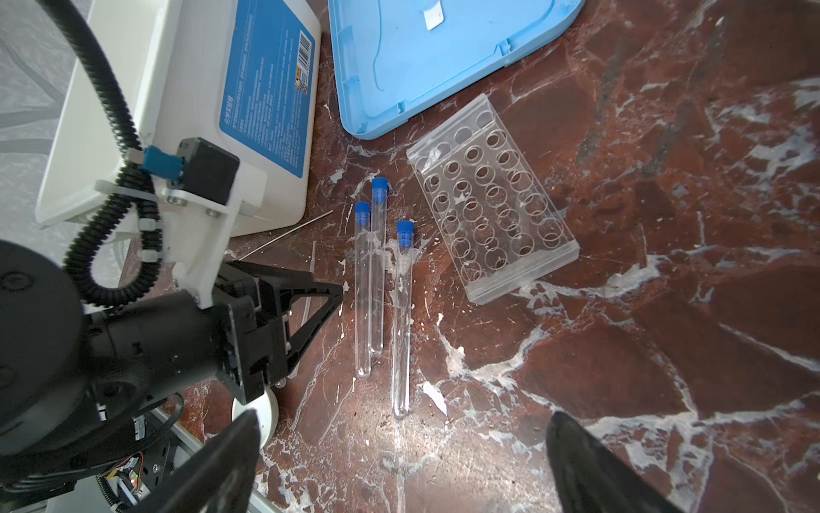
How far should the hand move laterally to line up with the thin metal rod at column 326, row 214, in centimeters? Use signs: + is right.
-8.1
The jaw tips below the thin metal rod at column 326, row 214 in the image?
yes
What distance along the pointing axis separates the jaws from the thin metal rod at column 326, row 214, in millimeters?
259
